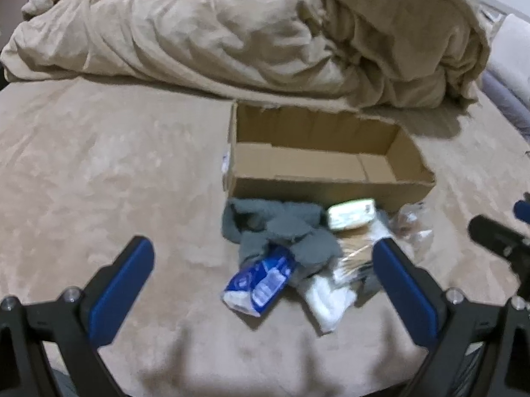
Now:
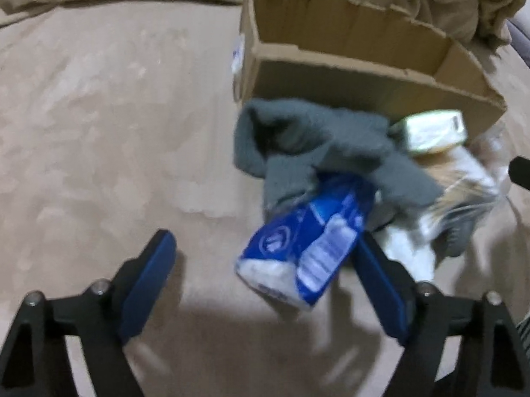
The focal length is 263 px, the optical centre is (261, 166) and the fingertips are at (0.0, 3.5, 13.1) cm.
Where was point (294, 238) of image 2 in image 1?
[252, 279]
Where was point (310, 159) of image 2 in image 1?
[266, 235]
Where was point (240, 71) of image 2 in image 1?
[226, 173]
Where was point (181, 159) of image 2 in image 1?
[189, 230]
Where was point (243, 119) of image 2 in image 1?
[227, 209]
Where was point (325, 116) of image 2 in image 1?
[275, 209]
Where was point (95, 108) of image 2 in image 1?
[126, 188]
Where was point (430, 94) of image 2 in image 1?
[354, 187]
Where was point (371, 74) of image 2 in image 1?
[305, 182]
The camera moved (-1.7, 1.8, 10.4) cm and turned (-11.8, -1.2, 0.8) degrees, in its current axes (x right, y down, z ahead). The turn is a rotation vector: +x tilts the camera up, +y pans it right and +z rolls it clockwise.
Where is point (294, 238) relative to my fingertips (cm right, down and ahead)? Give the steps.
Same point in image 1: (252, 279)
Lens distortion: too large to triangulate
Estimated depth ~ 11.2 cm
Right of the camera = (x - centre x) * depth / focal length = (294 - 261) * 11.2 / 263 = 1.4 cm
Down from the camera = (y - centre y) * depth / focal length = (238 - 166) * 11.2 / 263 = 3.1 cm
From the fingertips = (right, down, depth) - fingertips = (1.4, 3.1, 11.2) - (0.0, 3.5, 13.1) = (1.4, -0.4, -1.9) cm
Is that point where the fingertips would close? yes
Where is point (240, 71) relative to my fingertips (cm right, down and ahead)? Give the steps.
Same point in image 1: (226, 173)
Lens distortion: too large to triangulate
Estimated depth ~ 18.4 cm
Right of the camera ~ -1.6 cm
Down from the camera ~ -7.0 cm
From the fingertips = (right, down, depth) - fingertips = (-1.6, -7.0, 18.4) - (0.0, 3.5, 13.1) = (-1.6, -10.5, 5.3) cm
Is that point where the fingertips would close? no
